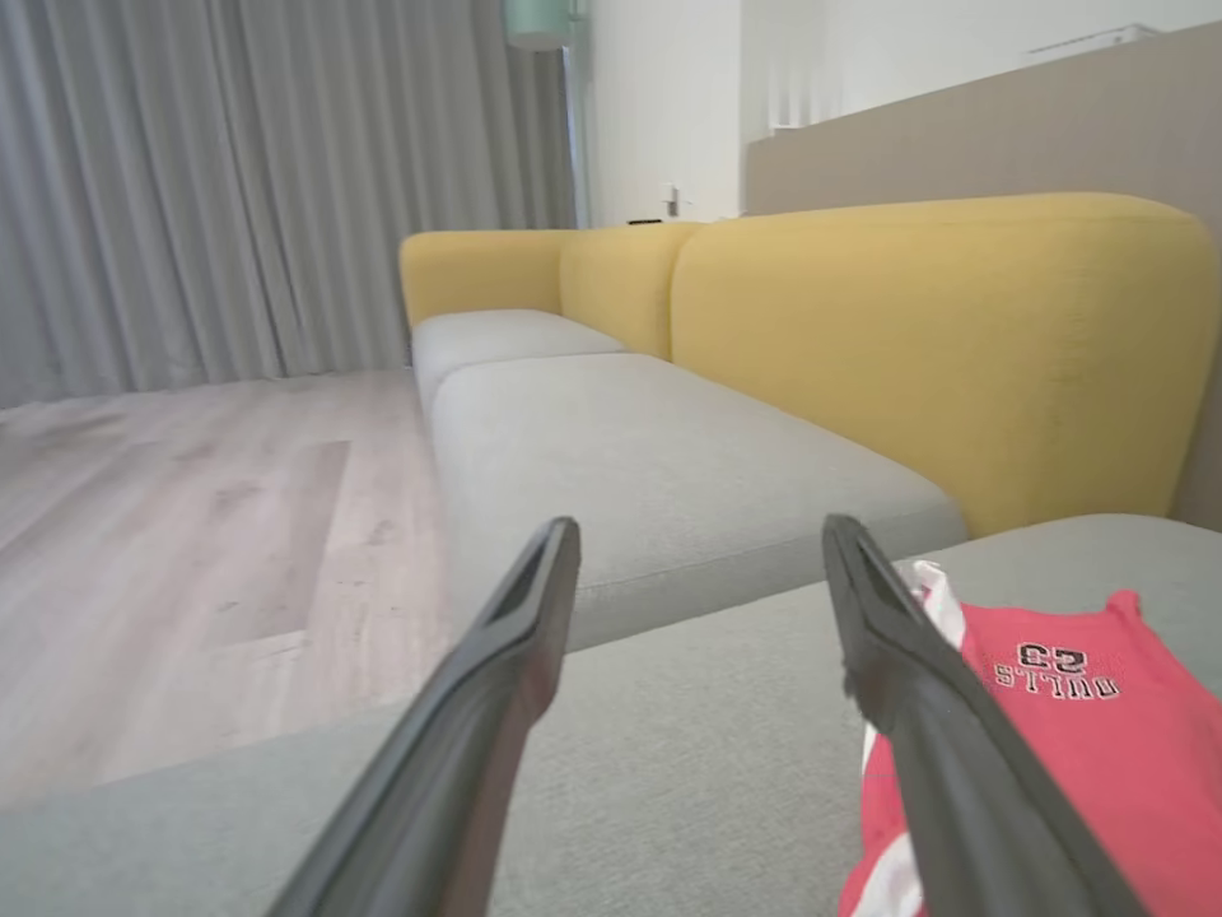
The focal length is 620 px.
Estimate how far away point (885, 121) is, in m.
1.262
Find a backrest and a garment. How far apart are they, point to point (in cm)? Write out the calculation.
Backrest: pixel (983, 333), depth ≈ 74.4 cm
Garment: pixel (1130, 734), depth ≈ 28.0 cm
Gap in the image plane ≈ 33.2 cm
Depth gap = 74.4 - 28.0 = 46.4 cm
Total distance = √(gap in the image plane² + depth gap²) = √(33.2² + 46.4²) = 57.1 cm
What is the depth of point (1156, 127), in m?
0.807
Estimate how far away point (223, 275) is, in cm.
282.1
